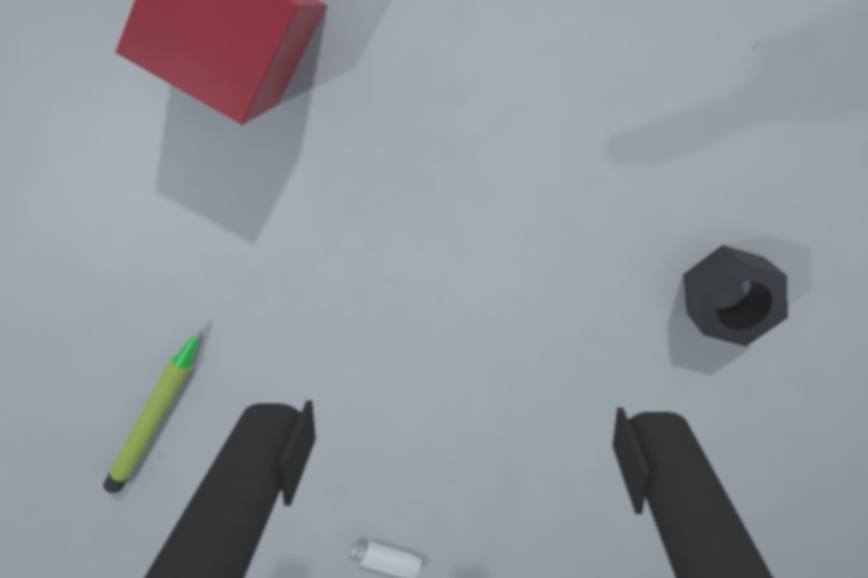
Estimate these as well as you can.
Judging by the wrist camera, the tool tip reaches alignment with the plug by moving down.
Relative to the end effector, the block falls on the left.
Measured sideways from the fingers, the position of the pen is 5.2 inches left.
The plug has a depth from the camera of 11.0 inches.
